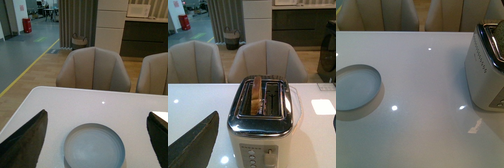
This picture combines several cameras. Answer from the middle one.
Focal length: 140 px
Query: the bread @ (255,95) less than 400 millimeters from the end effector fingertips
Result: Yes
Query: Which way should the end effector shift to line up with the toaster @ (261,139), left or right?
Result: Left
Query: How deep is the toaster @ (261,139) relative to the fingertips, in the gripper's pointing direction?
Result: 113 millimeters
